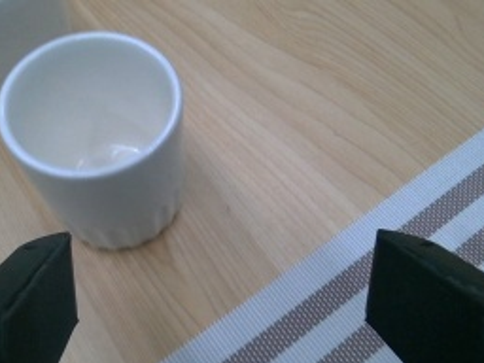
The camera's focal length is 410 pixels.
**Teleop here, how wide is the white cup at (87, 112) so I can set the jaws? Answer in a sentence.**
Edge to edge, the white cup at (87, 112) spans 57 millimetres.

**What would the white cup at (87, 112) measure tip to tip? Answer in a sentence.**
The real-world length of the white cup at (87, 112) comes to approximately 82 millimetres.

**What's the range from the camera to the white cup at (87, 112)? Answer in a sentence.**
Judging by eye, the white cup at (87, 112) is 177 millimetres from the camera.

